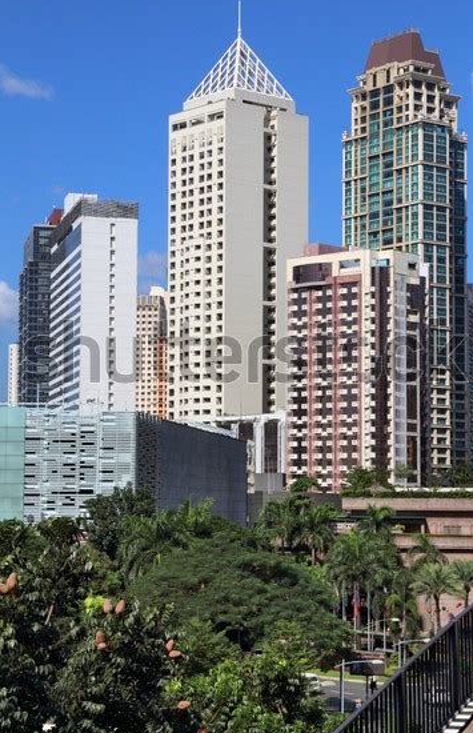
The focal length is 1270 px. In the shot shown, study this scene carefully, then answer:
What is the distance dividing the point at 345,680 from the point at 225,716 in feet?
127

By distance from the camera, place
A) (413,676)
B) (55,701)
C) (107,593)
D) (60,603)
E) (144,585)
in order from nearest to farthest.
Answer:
(413,676)
(55,701)
(60,603)
(107,593)
(144,585)

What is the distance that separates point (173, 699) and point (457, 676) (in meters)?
8.55

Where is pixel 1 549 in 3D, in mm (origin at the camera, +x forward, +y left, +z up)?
(46995, 8669, -6776)

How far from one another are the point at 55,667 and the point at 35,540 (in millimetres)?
46838

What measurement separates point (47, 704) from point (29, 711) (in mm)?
390

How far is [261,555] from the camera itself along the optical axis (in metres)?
66.1

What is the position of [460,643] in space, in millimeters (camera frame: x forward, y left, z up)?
(17283, -3049, -3767)

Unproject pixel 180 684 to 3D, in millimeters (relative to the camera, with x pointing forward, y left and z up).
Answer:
(30813, 1357, -7710)

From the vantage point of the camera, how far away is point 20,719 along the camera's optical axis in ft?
65.3

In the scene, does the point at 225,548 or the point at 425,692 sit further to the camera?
the point at 225,548

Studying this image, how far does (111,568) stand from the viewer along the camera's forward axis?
3100 inches

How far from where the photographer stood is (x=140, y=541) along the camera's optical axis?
249 ft

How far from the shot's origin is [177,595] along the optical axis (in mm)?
62247

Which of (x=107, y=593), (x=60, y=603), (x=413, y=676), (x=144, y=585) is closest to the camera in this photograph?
(x=413, y=676)

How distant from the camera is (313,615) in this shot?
62679 mm

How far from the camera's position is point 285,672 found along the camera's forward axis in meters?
35.2

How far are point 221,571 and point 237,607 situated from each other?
3166mm

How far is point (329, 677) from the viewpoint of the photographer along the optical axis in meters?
68.3

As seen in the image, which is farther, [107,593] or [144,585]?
[144,585]

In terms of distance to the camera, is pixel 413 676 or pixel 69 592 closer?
pixel 413 676

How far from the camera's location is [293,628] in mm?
54310

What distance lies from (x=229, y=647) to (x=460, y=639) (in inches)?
1382
